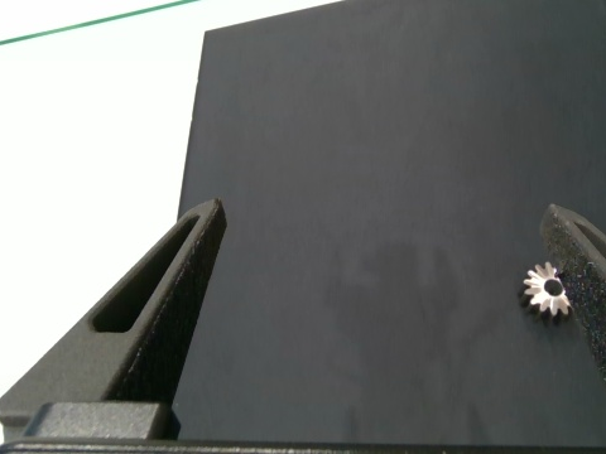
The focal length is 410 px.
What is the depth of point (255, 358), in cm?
41.5
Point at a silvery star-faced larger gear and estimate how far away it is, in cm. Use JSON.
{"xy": [547, 291], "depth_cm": 36.9}
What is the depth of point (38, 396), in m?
0.066
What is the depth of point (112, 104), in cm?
65.4
